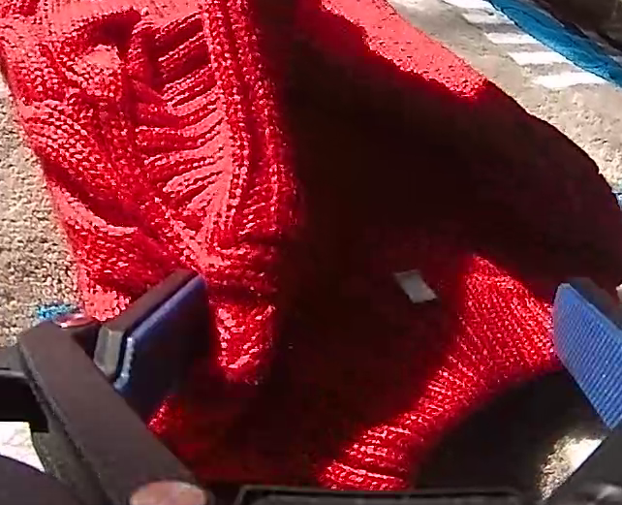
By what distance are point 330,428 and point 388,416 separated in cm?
1.3

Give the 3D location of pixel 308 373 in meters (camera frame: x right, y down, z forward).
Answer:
(-0.001, 0.026, 0.153)

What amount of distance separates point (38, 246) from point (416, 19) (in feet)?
0.963

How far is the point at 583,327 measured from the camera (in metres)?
0.120

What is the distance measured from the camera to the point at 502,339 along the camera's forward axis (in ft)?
0.565

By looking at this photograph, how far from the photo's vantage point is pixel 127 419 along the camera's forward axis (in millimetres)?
81

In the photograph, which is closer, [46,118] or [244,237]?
[244,237]

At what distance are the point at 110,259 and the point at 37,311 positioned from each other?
2.3cm

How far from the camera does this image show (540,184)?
0.203 metres

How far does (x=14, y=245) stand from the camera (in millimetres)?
173

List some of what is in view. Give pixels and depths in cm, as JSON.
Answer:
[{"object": "red knitted sweater", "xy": [148, 41], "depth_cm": 19.9}]

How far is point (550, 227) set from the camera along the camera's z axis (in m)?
0.206

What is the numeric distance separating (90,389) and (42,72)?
0.131 metres

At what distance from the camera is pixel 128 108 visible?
185mm

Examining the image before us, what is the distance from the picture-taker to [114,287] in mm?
163

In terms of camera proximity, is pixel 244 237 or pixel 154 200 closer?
pixel 244 237

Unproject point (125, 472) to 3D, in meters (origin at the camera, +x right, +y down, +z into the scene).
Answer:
(-0.019, 0.023, 0.070)
